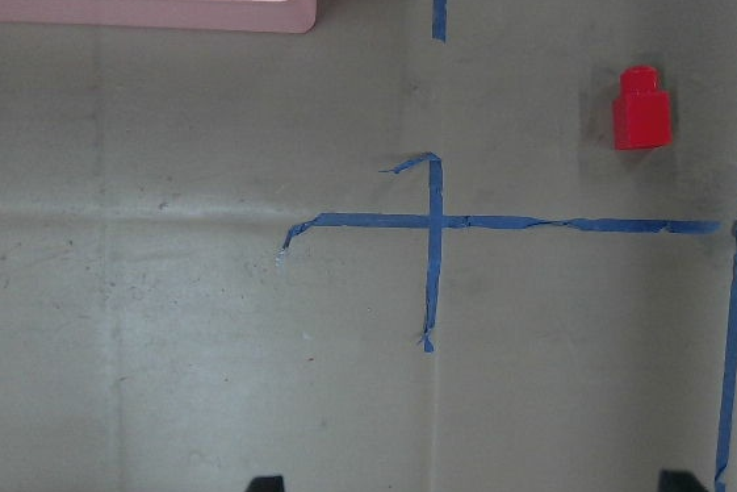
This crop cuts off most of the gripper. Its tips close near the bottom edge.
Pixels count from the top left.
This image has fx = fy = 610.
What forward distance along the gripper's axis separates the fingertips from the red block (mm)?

292 mm

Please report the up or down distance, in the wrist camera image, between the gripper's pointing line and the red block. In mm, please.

Up by 139 mm

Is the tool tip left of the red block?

Yes

